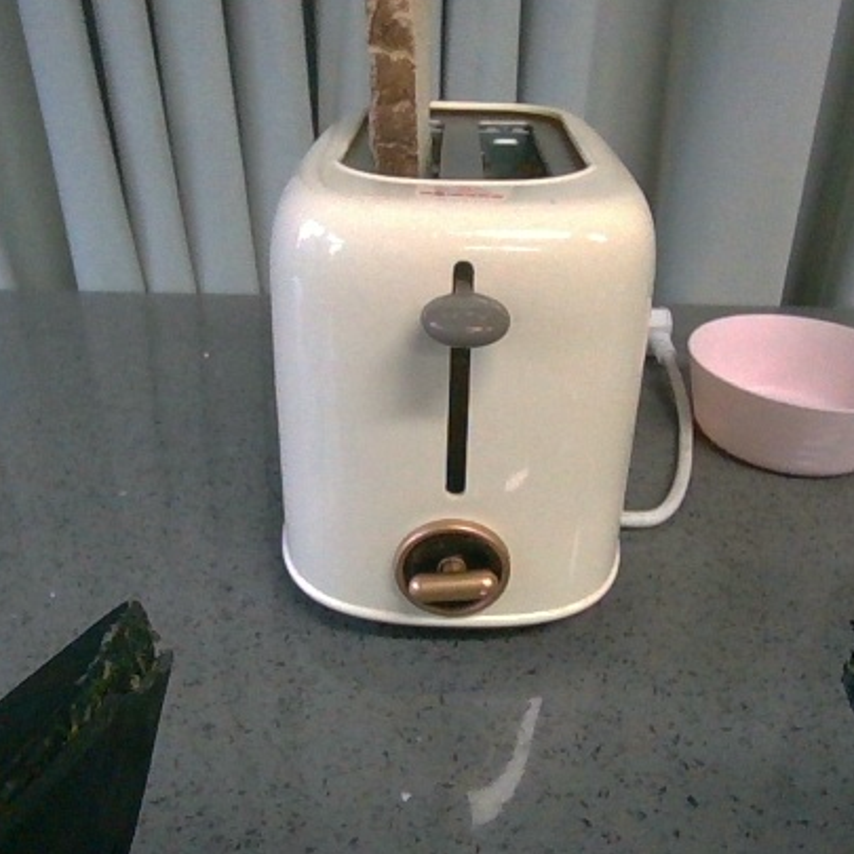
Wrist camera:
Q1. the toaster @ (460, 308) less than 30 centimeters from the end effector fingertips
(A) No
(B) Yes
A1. B

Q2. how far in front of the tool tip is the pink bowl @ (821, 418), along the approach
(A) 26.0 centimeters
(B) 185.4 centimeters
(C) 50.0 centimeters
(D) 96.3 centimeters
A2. A

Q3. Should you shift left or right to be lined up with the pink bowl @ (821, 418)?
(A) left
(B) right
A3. B

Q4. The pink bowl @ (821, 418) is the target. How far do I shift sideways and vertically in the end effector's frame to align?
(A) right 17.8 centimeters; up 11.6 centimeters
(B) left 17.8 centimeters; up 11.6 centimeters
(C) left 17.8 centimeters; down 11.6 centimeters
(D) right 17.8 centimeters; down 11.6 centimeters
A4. D

